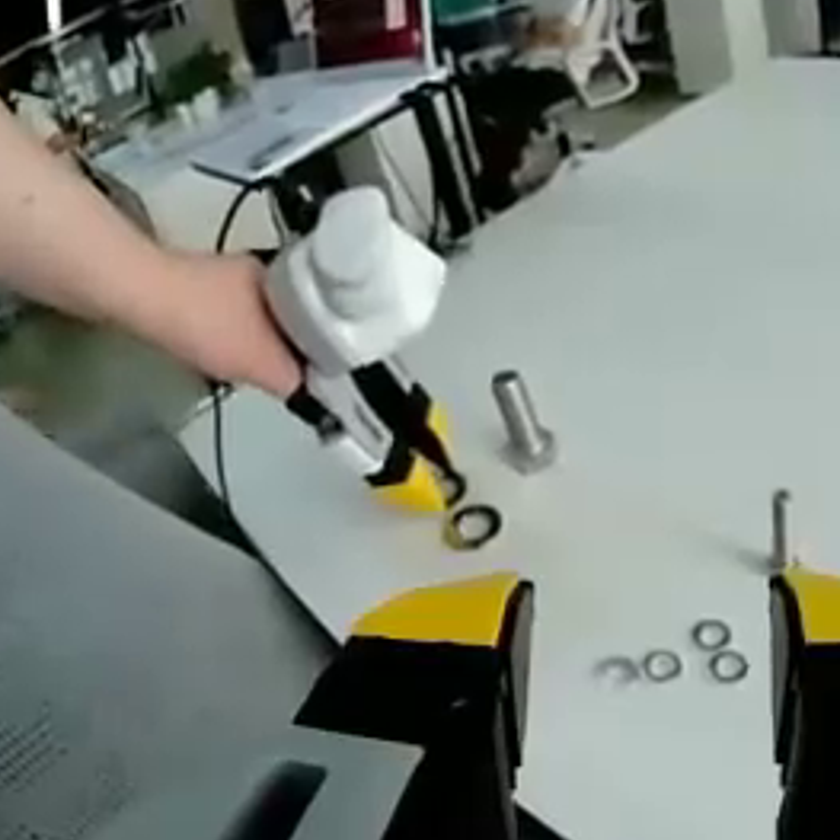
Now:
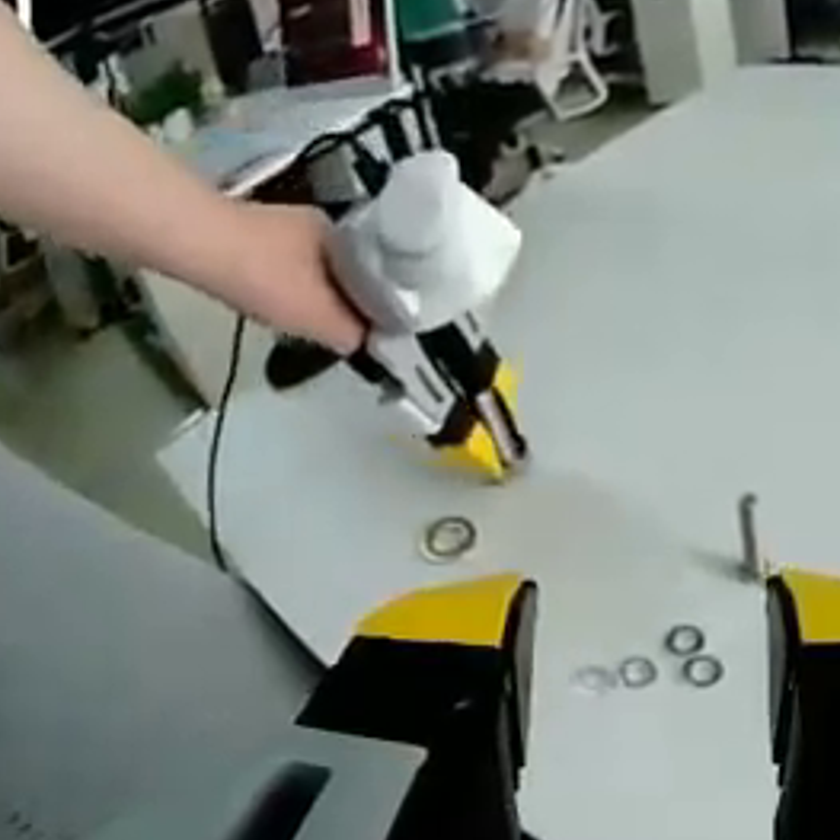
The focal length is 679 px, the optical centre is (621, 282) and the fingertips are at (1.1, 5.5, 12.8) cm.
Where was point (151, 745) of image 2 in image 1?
[165, 729]
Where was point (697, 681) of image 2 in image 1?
[722, 676]
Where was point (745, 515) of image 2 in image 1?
[778, 511]
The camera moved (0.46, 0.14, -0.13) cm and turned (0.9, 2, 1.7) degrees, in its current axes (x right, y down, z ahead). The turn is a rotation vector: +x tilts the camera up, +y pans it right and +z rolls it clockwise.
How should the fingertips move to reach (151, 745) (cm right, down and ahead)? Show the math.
Same point in image 1: (165, 729)
Lens distortion: too large to triangulate
Depth by eye ~ 18.8 cm
Right of the camera ~ -20.6 cm
Down from the camera ~ 20.3 cm
From the fingertips = (right, down, depth) - fingertips = (-20.6, 20.3, 18.8) - (1.1, 5.5, 12.8) = (-21.7, 14.8, 6.0) cm
Between the fingers? no
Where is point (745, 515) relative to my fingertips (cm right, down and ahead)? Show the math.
Same point in image 1: (778, 511)
Lens distortion: too large to triangulate
Depth by eye ~ 28.9 cm
Right of the camera ~ 5.6 cm
Down from the camera ~ 10.5 cm
From the fingertips = (right, down, depth) - fingertips = (5.6, 10.5, 28.9) - (1.1, 5.5, 12.8) = (4.5, 5.0, 16.1) cm
Between the fingers? no
